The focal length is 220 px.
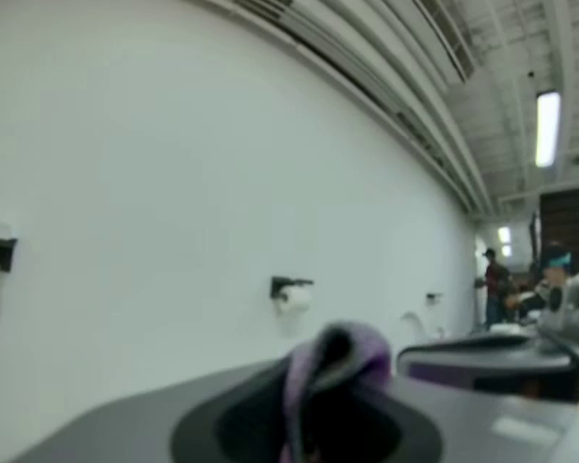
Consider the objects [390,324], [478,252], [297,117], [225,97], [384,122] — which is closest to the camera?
[225,97]

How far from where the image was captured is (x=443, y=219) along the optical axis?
239.5 cm

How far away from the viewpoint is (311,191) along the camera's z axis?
3.640 feet

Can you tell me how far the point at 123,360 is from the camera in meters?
0.534

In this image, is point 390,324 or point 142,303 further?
point 390,324

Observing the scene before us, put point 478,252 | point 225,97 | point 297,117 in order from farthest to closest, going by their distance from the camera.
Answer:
point 478,252 → point 297,117 → point 225,97

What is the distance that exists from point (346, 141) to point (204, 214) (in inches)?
40.91

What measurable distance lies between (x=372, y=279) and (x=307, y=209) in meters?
0.658

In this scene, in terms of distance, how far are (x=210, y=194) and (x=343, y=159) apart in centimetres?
86.5

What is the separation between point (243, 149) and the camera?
91.5cm

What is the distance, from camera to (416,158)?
2077 mm

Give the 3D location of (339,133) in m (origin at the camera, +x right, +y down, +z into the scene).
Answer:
(0.314, -0.630, 1.324)

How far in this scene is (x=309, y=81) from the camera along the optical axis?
124.4 centimetres

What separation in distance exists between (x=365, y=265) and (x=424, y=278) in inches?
39.79

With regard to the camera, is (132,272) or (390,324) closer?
(132,272)

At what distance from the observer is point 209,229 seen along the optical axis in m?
0.782

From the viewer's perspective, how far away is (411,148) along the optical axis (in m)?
1.983

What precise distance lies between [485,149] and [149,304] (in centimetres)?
355.5

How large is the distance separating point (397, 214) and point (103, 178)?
5.887 feet

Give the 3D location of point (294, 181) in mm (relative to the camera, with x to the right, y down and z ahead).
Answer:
(24, -245, 1053)

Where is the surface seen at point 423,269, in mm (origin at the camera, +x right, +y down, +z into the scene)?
(1259, 344, 1820)

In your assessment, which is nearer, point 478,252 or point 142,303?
point 142,303

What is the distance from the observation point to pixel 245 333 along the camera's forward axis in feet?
2.608
